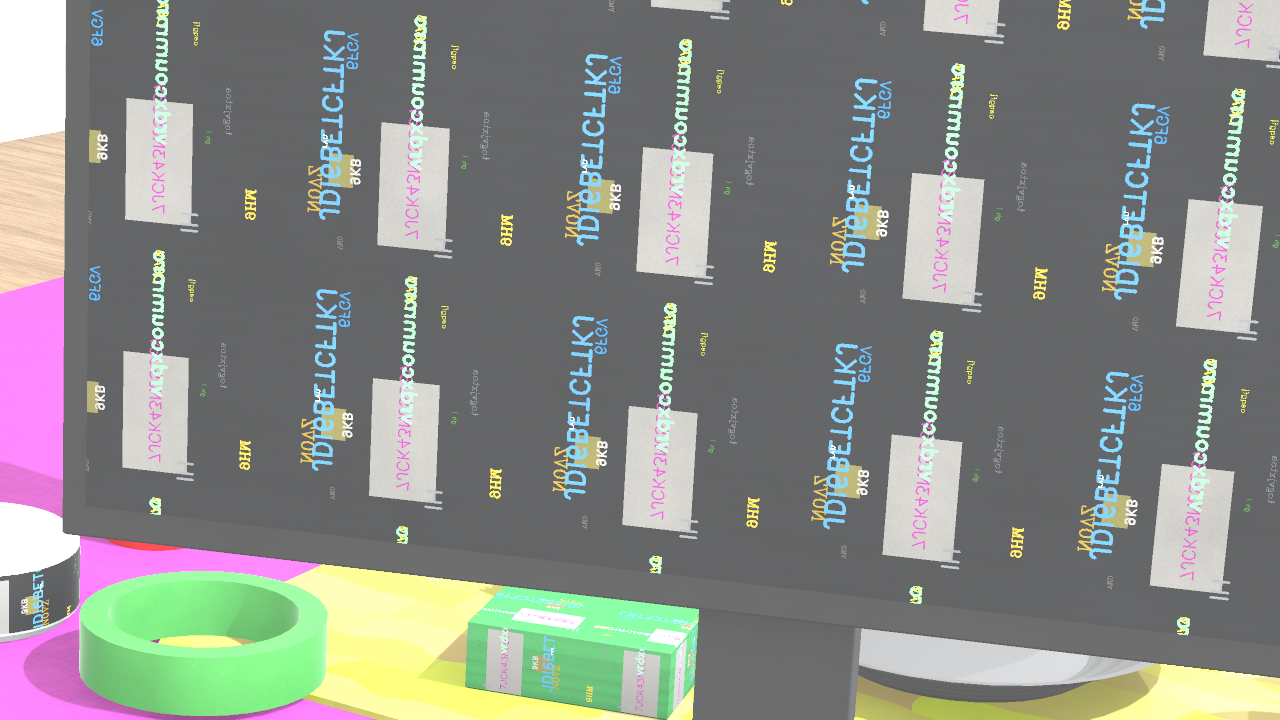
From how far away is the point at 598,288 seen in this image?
3.792 feet

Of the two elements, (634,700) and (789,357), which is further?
(634,700)

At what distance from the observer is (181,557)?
148.8cm

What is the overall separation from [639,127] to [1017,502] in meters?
0.180

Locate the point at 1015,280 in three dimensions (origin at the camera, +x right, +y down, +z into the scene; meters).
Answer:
(0.125, -0.026, 1.127)

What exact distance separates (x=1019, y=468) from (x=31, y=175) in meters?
3.974

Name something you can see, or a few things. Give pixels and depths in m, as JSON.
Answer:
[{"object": "box", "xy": [583, 651], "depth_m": 1.331}]

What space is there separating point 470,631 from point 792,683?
7.66 inches

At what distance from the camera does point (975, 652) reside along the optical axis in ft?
4.620

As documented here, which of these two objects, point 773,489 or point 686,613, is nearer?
point 773,489

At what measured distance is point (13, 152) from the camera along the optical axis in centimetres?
510.8

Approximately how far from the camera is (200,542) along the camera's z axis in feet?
3.971

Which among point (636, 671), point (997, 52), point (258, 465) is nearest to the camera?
point (997, 52)

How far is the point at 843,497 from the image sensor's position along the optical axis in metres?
1.159

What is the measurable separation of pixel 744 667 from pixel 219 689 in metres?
0.230

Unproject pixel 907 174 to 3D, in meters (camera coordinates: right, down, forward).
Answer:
(0.089, -0.062, 1.125)

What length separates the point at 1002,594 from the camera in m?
1.157

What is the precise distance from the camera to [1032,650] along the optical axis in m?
1.414
